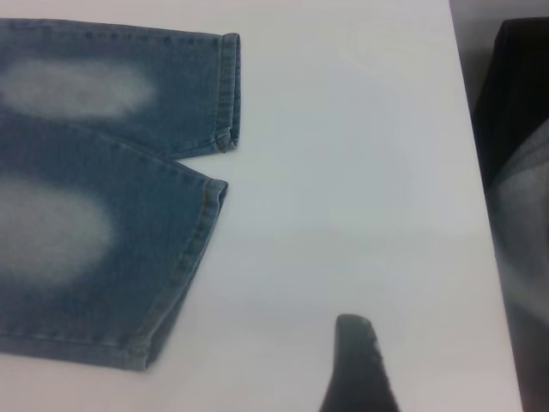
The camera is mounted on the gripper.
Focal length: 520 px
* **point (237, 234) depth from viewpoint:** 48cm
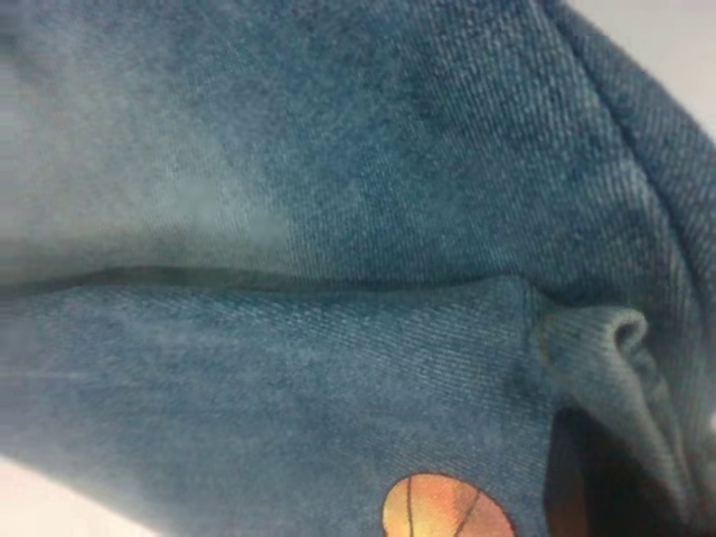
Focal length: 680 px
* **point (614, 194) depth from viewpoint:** 12cm
